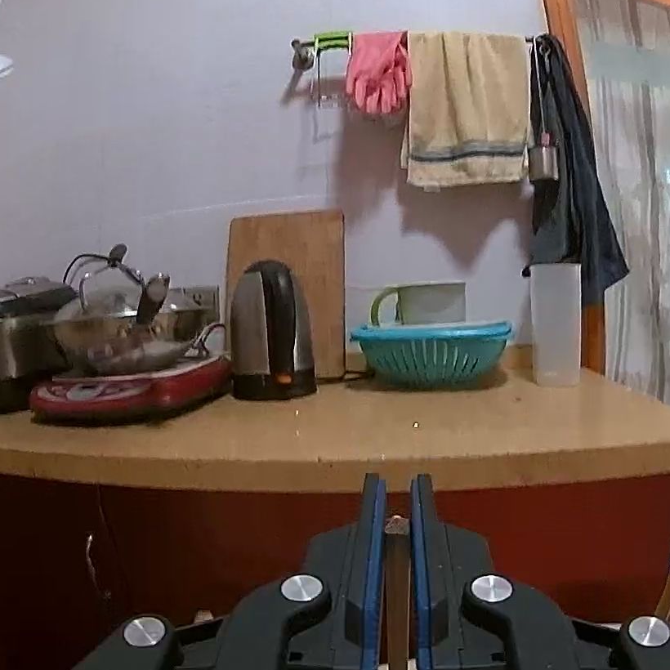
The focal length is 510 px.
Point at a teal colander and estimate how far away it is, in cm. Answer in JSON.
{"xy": [414, 357], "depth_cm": 81.5}
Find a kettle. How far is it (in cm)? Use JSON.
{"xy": [269, 309], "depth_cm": 77.9}
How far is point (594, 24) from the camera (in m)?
1.177
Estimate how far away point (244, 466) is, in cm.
51.2
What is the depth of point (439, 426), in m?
0.617
